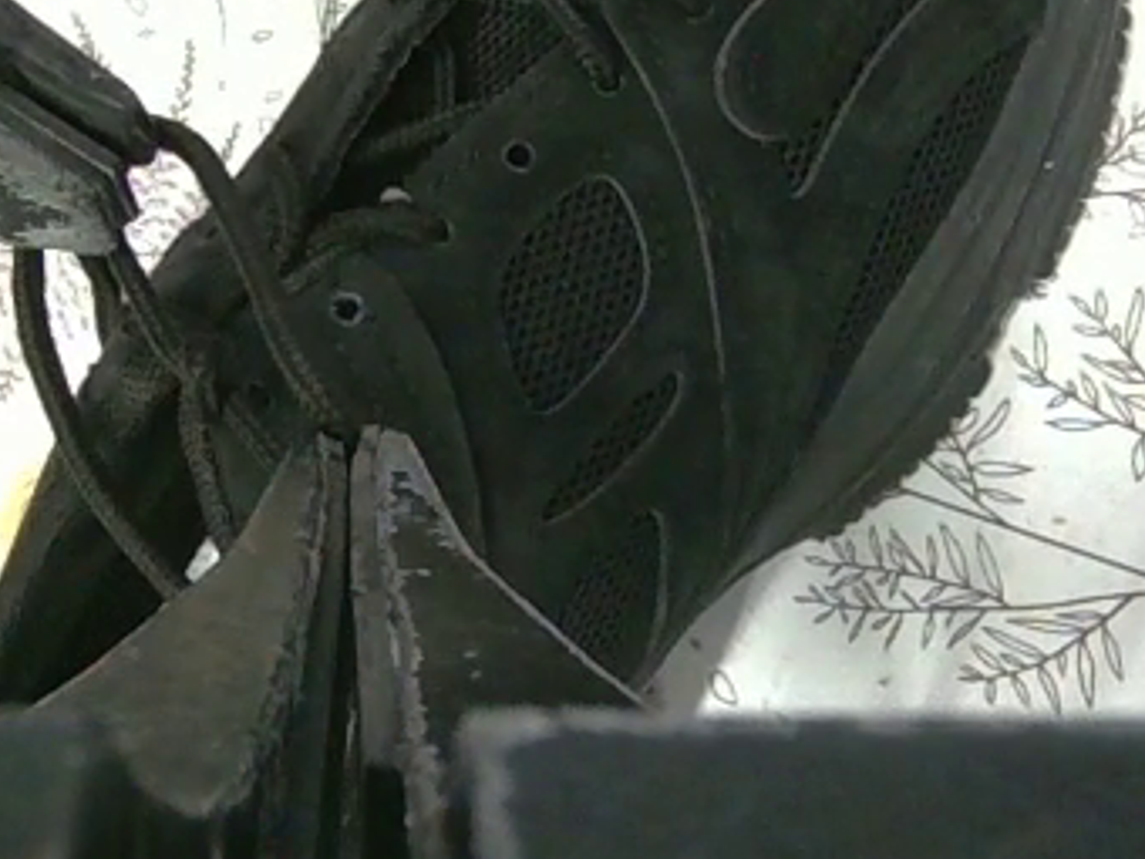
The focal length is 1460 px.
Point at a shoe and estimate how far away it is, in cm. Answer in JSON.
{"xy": [638, 227], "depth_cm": 19.2}
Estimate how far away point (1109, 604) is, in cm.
21.2
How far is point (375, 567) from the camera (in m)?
0.105
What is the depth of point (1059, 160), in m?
0.215
